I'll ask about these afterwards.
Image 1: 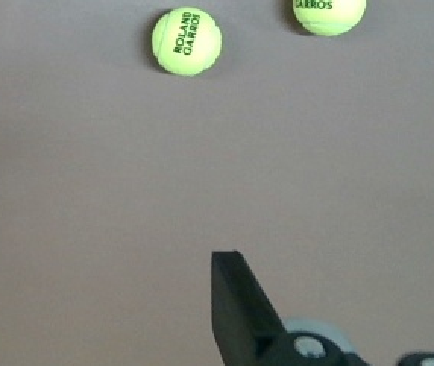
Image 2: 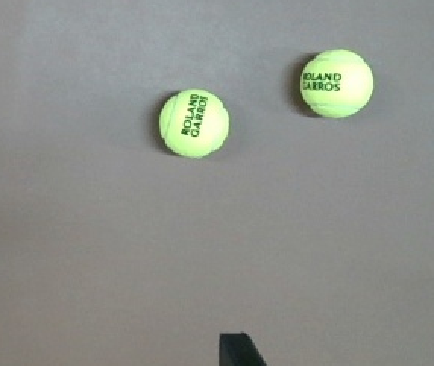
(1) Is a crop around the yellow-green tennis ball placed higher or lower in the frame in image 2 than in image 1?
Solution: Lower.
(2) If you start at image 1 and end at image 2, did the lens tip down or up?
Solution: Up.
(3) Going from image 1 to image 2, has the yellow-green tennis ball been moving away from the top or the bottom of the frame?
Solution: The top.
